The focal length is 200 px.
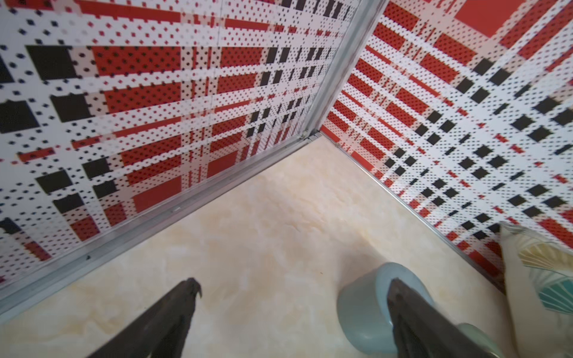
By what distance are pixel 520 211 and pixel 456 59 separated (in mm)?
312

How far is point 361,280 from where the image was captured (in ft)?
0.82

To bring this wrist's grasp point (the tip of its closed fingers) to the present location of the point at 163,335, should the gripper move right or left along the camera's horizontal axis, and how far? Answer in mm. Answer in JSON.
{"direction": "left", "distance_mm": 48}

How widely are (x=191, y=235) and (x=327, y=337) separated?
0.21 metres

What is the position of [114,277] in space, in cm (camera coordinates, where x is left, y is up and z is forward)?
(18.1, -9.8, 20.8)

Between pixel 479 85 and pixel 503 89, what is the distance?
33 mm

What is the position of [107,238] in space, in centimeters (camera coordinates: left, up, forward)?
(22.8, -7.3, 25.3)

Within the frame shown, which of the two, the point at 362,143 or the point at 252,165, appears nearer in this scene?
the point at 252,165

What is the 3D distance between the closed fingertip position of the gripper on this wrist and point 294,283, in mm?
195

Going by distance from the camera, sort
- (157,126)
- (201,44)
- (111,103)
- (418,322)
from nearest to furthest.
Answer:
(418,322), (111,103), (201,44), (157,126)

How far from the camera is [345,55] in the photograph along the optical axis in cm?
42.6

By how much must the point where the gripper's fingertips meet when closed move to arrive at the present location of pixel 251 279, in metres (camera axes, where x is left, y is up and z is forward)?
(0.048, -0.072, 0.158)

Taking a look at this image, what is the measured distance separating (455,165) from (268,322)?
0.47 m

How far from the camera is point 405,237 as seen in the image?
41.0cm

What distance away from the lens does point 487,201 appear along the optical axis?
428mm

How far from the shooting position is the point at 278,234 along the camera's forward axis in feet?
1.01

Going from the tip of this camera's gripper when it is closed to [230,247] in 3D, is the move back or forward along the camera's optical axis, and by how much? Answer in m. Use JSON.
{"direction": "forward", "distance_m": 0.174}

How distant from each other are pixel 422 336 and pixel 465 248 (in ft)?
1.92

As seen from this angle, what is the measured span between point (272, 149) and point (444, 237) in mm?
468

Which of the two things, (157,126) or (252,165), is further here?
(252,165)

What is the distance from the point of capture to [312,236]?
0.33 meters

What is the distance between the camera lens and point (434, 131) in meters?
0.43

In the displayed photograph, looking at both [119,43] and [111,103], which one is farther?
[111,103]

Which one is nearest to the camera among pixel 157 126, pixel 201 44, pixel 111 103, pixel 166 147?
pixel 111 103

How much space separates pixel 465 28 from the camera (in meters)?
0.34

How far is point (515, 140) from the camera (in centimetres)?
36.3

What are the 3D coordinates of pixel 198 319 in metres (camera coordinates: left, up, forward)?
(0.095, -0.141, 0.211)
